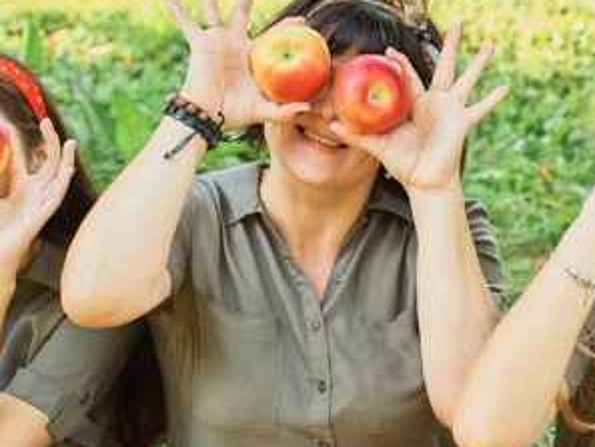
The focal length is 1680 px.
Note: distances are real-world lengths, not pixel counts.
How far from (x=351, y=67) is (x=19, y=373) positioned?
29.4 inches

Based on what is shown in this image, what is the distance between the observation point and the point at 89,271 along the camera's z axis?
8.11 feet

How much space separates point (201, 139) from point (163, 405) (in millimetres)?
652

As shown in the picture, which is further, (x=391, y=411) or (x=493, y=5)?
(x=493, y=5)

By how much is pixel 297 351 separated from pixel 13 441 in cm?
46

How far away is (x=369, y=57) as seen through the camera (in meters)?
2.45

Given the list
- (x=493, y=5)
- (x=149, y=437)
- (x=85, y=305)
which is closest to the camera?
(x=85, y=305)

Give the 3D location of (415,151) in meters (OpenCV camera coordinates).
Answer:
(0.17, -0.11, 2.46)

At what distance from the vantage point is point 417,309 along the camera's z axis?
2.58 m

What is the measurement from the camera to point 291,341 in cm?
267

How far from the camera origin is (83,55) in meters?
6.71

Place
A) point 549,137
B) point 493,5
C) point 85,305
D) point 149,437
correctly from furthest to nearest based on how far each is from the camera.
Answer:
1. point 493,5
2. point 549,137
3. point 149,437
4. point 85,305

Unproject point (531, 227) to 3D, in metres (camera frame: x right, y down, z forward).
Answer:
(0.70, 0.01, 5.00)

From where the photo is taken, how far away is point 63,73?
6075 millimetres

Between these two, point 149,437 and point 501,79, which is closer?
point 149,437

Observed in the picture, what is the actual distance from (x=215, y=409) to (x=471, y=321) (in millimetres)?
473

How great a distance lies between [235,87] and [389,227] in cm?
37

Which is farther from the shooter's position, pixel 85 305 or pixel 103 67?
pixel 103 67

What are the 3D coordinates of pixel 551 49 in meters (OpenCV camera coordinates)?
(1.03, -0.71, 6.83)

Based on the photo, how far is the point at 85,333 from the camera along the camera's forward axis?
2.69 meters

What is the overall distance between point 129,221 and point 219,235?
0.90 ft

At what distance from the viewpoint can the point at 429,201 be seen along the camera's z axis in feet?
8.00

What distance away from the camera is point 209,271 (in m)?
2.69
